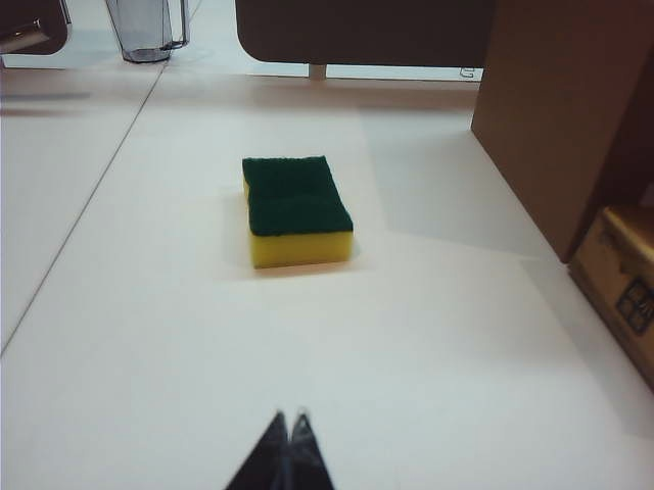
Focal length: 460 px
what is distance of the spot at pixel (274, 364) to the camera 254 mm
Say the depth of the spot at pixel (430, 408). 238 mm
Can you tell how far the spot at pixel (205, 118) is from the camera? 499 mm
Please tell me the depth of the spot at pixel (602, 419) as seen from the camera. 240 mm
Camera distance of the spot at pixel (473, 67)? 628 mm
At what distance from the camera does the spot at pixel (10, 77) appear? 561 mm
If I'm looking through this camera, how far away is the spot at pixel (295, 268)? 317 mm
Distance from the spot at pixel (602, 419) to the spot at pixel (430, 408)? 89 mm
